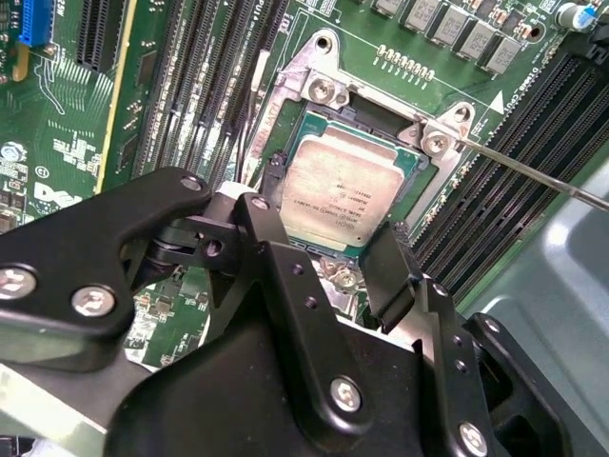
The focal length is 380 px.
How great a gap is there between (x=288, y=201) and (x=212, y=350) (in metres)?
0.09

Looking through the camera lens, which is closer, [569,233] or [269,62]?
[269,62]

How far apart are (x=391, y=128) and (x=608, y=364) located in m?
0.11

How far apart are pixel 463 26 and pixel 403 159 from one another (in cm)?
4.7

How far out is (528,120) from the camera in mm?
135

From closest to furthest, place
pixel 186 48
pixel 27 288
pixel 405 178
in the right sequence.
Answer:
pixel 27 288, pixel 186 48, pixel 405 178

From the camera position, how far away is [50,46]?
0.409 feet

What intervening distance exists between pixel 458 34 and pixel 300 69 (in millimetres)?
52

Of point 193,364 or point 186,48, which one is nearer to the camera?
point 193,364

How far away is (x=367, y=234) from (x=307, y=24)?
0.266 ft

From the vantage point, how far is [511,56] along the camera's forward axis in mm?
120

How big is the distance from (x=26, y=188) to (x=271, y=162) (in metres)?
0.10

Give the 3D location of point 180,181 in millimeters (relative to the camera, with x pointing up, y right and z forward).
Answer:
(12, -35, 106)

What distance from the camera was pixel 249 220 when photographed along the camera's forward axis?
10.6 centimetres

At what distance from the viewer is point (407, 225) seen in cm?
16.0

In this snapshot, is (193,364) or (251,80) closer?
(193,364)

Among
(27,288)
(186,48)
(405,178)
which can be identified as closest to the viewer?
(27,288)

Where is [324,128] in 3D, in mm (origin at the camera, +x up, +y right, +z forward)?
(35, 7, 134)

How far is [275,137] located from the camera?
5.52 inches

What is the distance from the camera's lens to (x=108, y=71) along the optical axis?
0.13 m

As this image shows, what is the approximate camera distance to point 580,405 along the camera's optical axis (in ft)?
0.41

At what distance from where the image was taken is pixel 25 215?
15.9cm

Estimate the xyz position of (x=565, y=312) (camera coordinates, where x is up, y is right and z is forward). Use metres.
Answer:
(-0.033, 0.100, 0.142)
